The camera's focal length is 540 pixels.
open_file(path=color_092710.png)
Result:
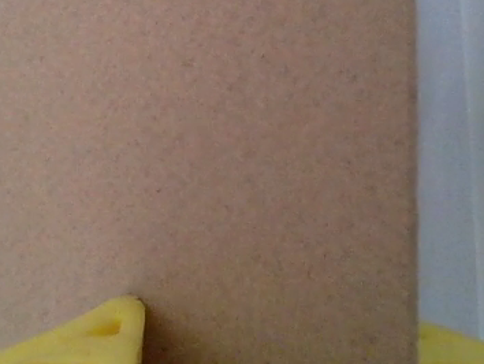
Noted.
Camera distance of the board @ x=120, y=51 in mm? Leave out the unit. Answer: 83
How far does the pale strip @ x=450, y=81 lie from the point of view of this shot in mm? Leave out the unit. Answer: 124
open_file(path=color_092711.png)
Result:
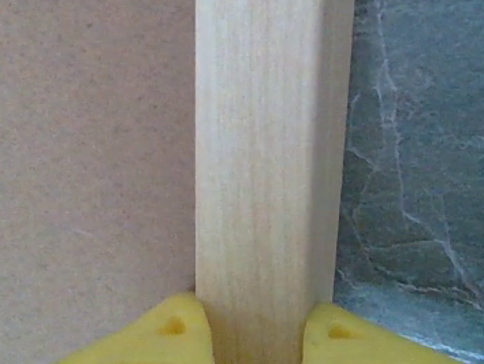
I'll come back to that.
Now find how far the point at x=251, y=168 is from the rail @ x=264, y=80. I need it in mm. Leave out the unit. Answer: 14
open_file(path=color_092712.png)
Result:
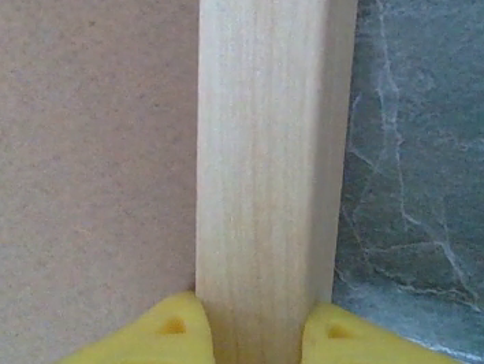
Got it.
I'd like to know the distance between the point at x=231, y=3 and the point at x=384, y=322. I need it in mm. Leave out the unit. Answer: 69
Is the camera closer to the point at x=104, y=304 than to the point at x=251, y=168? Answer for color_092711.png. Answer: no
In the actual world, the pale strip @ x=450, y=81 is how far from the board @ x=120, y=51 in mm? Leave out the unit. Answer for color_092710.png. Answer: 80
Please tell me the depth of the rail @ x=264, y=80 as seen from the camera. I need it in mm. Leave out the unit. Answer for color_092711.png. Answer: 81
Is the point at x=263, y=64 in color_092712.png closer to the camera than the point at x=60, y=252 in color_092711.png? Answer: yes
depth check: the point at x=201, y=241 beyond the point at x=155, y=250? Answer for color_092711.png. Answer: no
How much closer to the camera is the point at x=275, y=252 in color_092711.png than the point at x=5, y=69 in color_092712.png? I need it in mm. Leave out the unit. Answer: 34
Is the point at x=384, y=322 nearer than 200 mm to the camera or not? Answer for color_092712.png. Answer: yes
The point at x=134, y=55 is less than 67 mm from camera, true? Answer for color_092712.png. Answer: no
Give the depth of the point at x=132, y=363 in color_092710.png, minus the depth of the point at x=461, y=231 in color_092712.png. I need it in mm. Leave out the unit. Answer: -22
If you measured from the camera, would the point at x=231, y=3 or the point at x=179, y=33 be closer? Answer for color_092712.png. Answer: point at x=231, y=3
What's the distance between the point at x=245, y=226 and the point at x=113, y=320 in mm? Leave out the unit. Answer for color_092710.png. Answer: 29
